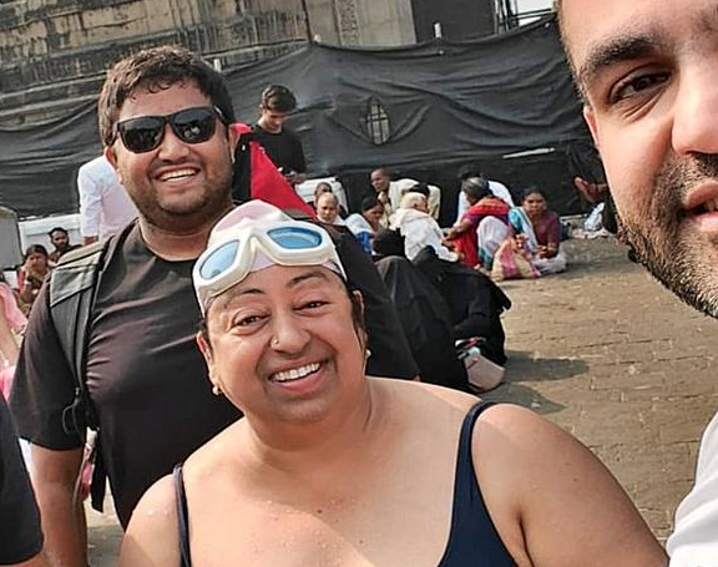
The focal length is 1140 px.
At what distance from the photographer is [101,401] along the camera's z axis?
2545 mm

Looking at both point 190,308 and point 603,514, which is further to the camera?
point 190,308

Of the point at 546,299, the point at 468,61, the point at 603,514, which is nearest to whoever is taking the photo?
the point at 603,514

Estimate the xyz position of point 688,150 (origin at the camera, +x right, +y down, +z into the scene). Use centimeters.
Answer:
(32, -13, 116)

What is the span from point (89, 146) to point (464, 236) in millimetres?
4661

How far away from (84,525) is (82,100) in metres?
11.5

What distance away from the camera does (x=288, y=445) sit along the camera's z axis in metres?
1.83

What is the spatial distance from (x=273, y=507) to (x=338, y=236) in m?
0.88

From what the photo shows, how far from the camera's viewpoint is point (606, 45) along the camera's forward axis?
1223 mm

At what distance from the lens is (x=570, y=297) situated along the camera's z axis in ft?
34.0

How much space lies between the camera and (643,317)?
9117 millimetres

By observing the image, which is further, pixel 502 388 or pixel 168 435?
pixel 502 388

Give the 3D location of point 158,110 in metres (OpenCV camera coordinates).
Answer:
(-0.47, -0.41, 2.66)

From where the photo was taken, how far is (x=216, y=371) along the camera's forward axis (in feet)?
6.43

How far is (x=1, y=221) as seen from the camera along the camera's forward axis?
11.3 meters

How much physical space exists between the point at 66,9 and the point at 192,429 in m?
12.0

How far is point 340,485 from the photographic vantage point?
71.3 inches

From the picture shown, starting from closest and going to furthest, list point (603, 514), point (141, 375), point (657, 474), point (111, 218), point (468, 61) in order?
point (603, 514) → point (141, 375) → point (657, 474) → point (111, 218) → point (468, 61)

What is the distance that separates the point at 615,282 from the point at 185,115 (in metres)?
8.52

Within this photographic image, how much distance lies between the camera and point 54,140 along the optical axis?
1331cm

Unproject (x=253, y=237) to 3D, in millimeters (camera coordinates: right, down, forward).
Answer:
(-181, -78, 1940)

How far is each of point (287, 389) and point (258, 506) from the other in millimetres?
203

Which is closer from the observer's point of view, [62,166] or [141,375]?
[141,375]
